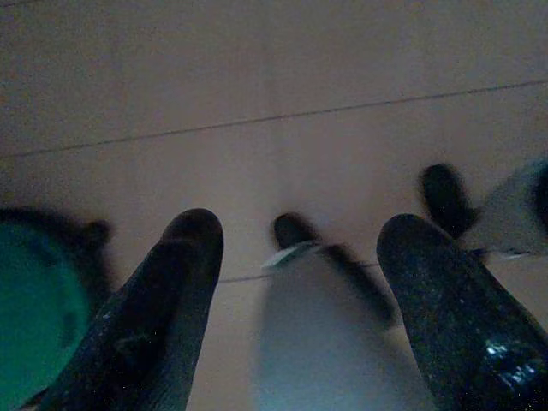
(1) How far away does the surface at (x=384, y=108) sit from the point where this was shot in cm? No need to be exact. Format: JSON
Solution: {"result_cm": 62}
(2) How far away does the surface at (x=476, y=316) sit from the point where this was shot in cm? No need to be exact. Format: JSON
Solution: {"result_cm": 6}
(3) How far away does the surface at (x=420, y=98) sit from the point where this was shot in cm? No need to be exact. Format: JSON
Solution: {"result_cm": 61}
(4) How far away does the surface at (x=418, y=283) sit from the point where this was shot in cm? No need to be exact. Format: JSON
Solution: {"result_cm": 8}
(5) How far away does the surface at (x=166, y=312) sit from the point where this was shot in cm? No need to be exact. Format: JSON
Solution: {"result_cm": 6}
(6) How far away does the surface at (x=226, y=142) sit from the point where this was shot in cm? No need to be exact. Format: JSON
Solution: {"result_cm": 63}
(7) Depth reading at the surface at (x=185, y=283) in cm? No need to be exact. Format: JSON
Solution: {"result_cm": 7}
